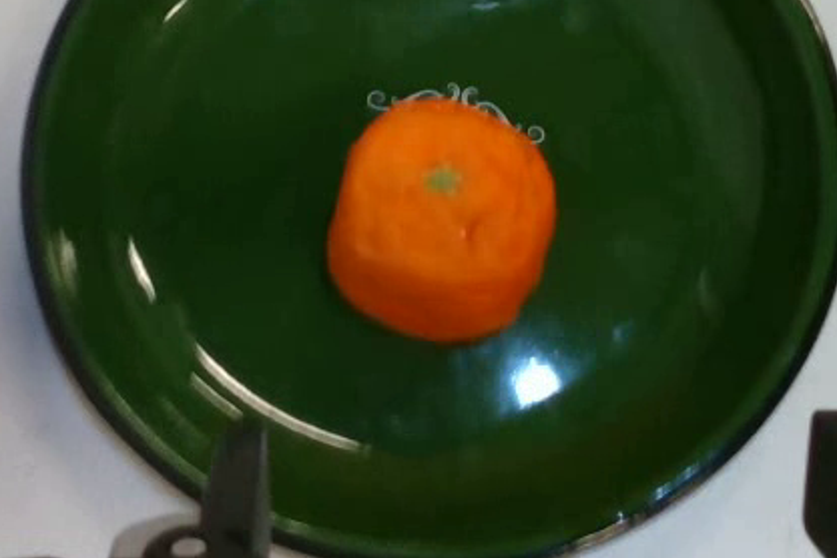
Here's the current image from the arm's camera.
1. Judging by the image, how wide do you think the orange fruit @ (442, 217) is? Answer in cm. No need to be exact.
approximately 6 centimeters
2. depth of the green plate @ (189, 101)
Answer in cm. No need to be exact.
approximately 37 centimeters
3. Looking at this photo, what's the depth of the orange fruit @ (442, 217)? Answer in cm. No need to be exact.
approximately 31 centimeters
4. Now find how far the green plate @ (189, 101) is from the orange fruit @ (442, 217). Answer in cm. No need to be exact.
approximately 10 centimeters
